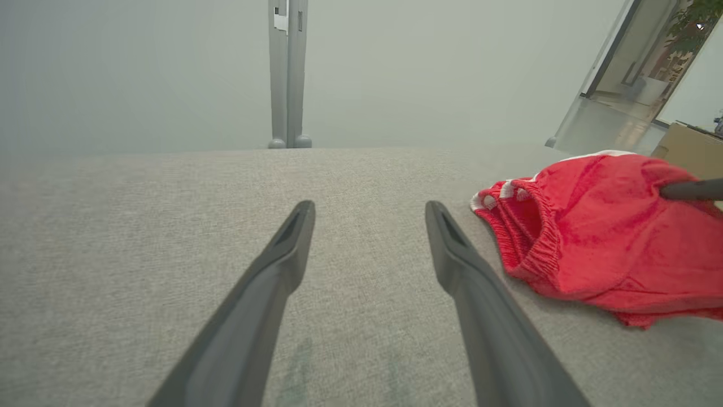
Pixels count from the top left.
please estimate depth for point x=535, y=206
A. 37.0 cm
B. 23.0 cm
B
I'm trying to tell which is farther from the camera, point x=374, y=232 or point x=405, y=168.
A. point x=405, y=168
B. point x=374, y=232
A
Give me the depth of point x=518, y=139.
A. 45.4 cm
B. 9.9 cm
C. 21.2 cm
D. 97.2 cm
D
Range to point x=133, y=290?
A. 15.2 cm
B. 2.7 cm
C. 4.8 cm
D. 8.5 cm
A
How far away does point x=351, y=241 sit from the point where this was shot?
A. 39.3 cm
B. 11.4 cm
C. 6.2 cm
D. 21.2 cm
D
